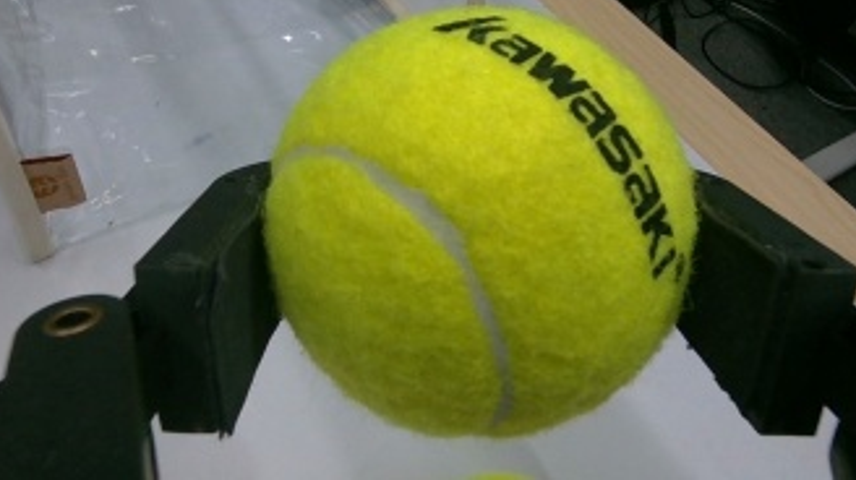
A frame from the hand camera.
(1) If you measured from the camera, would the yellow-green tennis ball seen at (484, 210) or the small brown tag seen at (53, 170) be closer?
(A) the small brown tag
(B) the yellow-green tennis ball
Solution: (B)
(2) I'm about to grab the yellow-green tennis ball seen at (484, 210). How wide is it?
(A) 0.06 metres
(B) 0.10 metres
(C) 0.02 metres
(D) 0.04 metres
Solution: (A)
